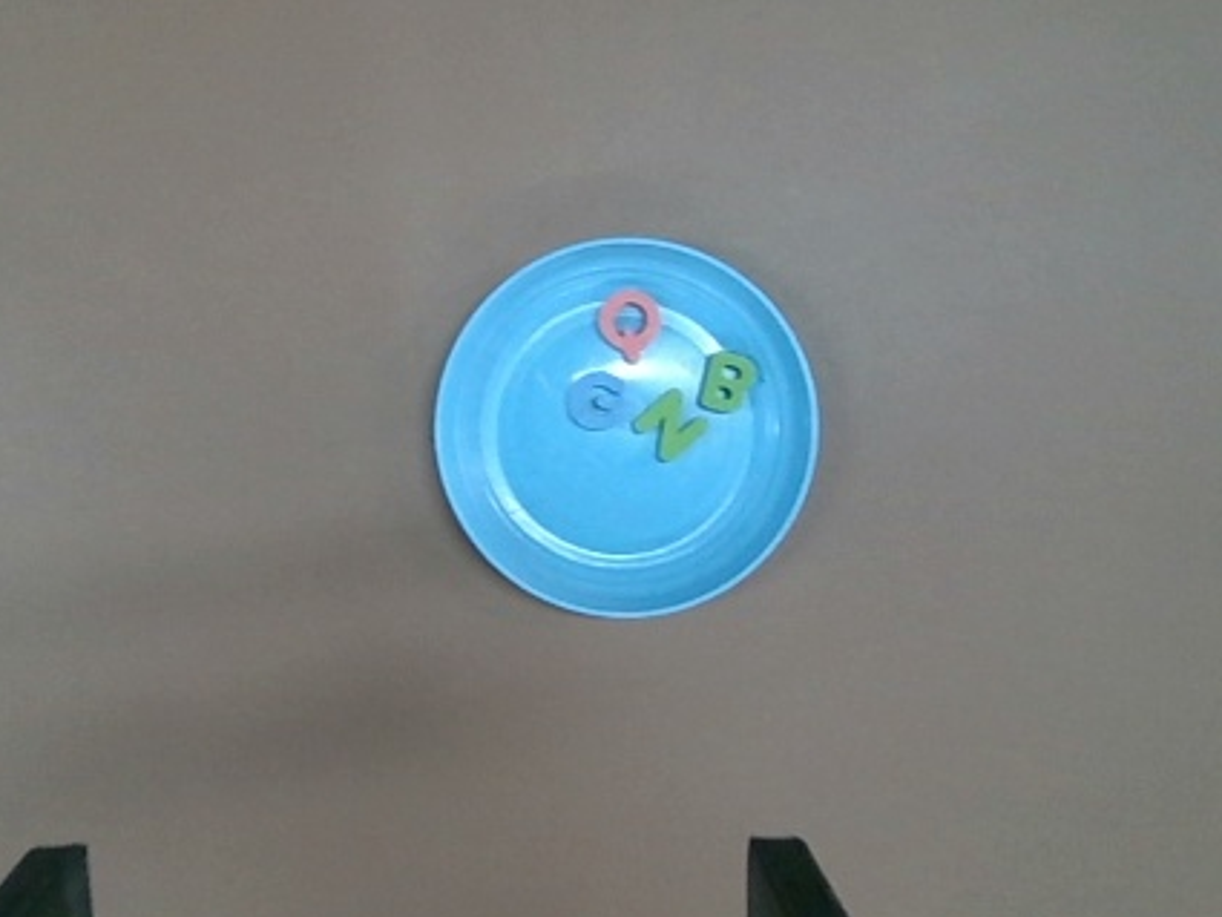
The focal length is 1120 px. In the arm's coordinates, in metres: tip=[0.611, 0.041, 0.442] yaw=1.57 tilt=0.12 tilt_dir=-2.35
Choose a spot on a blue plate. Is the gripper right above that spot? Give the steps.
Blue plate: pixel (576, 527)
Where the gripper would land: (534, 539)
Offset right in the picture ≈ 0.022 m
Offset up in the picture ≈ 0.006 m
Picture right, in the arm's axes = (cos(yaw), sin(yaw)) = (cos(1.57), sin(1.57)) = (0.001, 1.000)
Picture up, in the arm's axes = (-sin(yaw), cos(yaw)) = (-1.000, 0.001)
Move = offset right * picture right + offset up * picture up = 0.022 * (0.001, 1.000) + 0.006 * (-1.000, 0.001) = (-0.006, 0.022) m
New position = tip + move = (0.611, 0.041) + (-0.006, 0.022) = (0.605, 0.063) m
Length of the move = sqrt((-0.006)^2 + 0.022^2) = 0.023 m
Lined up (within 0.02 m)? 0.023 >= 0.02, so no
